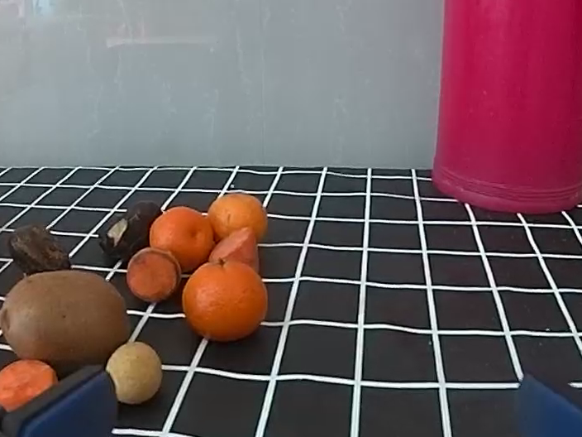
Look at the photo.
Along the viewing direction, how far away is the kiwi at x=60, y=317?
It's 25.4 centimeters away.
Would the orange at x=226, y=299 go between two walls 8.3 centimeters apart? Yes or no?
Yes
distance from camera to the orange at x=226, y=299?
Maybe 29.3 centimeters.
